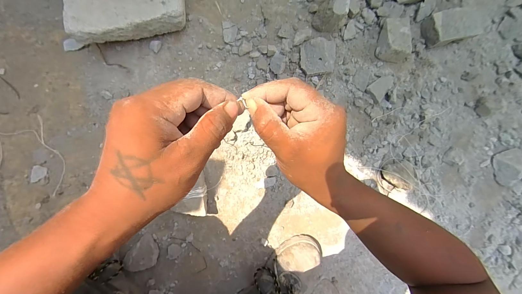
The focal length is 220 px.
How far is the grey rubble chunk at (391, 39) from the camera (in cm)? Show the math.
Edge pixels: (393, 18), (393, 62)
Actual size ~ 11.3 cm
Size in the image = 62 - 18 = 44 px
Distance = focal length * actual size / size in the image = 220 * 11.3 / 44 = 56.5 cm
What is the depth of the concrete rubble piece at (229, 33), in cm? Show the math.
Edge pixels: (229, 21), (229, 43)
Actual size ~ 5.2 cm
Size in the image = 43 - 21 = 22 px
Distance = focal length * actual size / size in the image = 220 * 5.2 / 22 = 52.0 cm
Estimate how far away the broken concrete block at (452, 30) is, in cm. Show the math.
Edge pixels: (422, 37), (484, 18)
Actual size ~ 17.6 cm
Size in the image = sqrt((484 - 422)**2 + (37 - 18)**2) = 65 px
Distance = focal length * actual size / size in the image = 220 * 17.6 / 65 = 59.6 cm
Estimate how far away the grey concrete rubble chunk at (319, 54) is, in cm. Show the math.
Edge pixels: (317, 37), (317, 75)
Actual size ~ 9.0 cm
Size in the image = 75 - 37 = 38 px
Distance = focal length * actual size / size in the image = 220 * 9.0 / 38 = 52.1 cm
